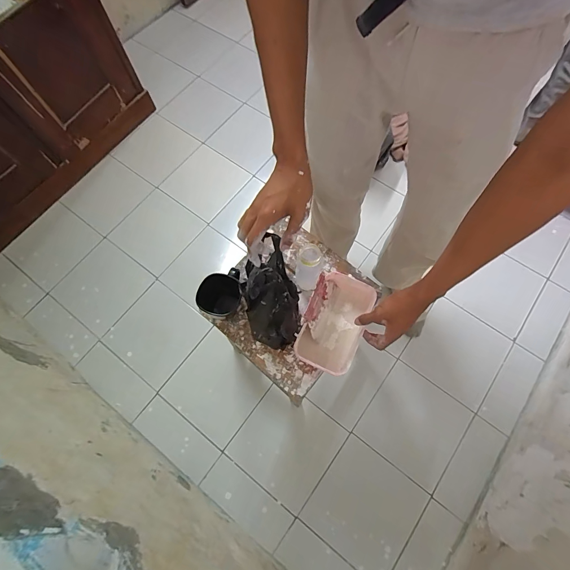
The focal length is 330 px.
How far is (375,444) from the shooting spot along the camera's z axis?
1.069m

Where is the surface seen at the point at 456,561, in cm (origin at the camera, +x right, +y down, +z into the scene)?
(48.6, 78.6, 92.4)

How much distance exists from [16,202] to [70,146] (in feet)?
0.991

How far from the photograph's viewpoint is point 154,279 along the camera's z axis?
50.54 inches

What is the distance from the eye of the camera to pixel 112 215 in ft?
4.471

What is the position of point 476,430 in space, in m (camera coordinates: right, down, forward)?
(0.626, 0.476, 1.066)

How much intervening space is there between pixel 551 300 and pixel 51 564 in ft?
5.119

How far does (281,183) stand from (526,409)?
114.0 cm

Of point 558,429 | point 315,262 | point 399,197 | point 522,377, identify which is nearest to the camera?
point 315,262

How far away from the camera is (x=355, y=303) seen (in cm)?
68.1

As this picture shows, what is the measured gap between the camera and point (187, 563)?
68.4cm

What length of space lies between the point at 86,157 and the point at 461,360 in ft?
5.586

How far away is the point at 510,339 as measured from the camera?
1.174 m

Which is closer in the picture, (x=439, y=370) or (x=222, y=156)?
(x=439, y=370)

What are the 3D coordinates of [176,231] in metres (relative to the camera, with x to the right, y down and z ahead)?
(-0.455, -0.225, 1.370)

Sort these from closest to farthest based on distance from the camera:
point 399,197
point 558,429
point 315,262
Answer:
point 315,262 → point 558,429 → point 399,197

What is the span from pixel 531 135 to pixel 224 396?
1079mm

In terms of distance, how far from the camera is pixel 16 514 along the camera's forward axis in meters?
0.494

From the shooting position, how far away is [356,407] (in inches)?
43.55

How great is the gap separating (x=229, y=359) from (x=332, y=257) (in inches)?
25.16

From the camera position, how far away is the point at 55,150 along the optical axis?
1283 millimetres

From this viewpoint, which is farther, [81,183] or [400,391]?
[81,183]

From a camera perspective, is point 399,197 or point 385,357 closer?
point 385,357
